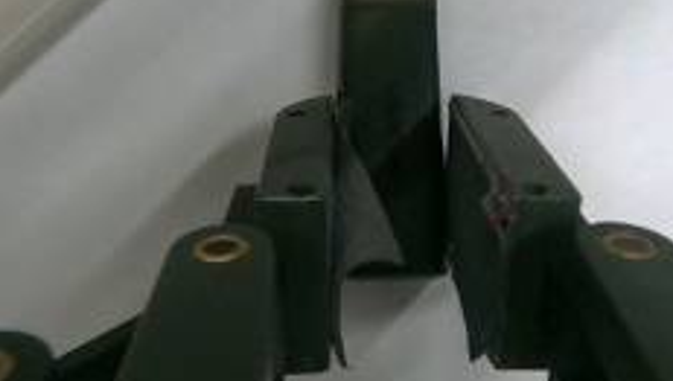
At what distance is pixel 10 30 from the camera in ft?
0.375

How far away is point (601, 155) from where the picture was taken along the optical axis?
11.4 centimetres

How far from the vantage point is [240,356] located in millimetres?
61

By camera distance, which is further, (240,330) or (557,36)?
(557,36)

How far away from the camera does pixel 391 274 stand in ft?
0.337

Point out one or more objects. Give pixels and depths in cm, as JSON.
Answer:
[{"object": "small flat black rectangular bar", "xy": [391, 47], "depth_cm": 10.0}]

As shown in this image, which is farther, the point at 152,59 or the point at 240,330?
the point at 152,59

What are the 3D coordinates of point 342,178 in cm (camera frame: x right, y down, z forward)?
(0.1, -0.2, 9.6)

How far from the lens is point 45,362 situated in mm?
63

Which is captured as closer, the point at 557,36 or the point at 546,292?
the point at 546,292

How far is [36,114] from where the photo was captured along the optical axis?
0.370ft

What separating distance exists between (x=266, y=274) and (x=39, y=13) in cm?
7.5

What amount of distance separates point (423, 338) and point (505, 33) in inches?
2.27

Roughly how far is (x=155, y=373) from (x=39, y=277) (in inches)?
2.41

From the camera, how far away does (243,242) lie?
77 mm

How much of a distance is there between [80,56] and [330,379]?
2.84 inches

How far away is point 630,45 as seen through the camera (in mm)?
116

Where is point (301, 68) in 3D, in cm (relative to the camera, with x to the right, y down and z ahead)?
(-0.6, -2.2, 11.5)
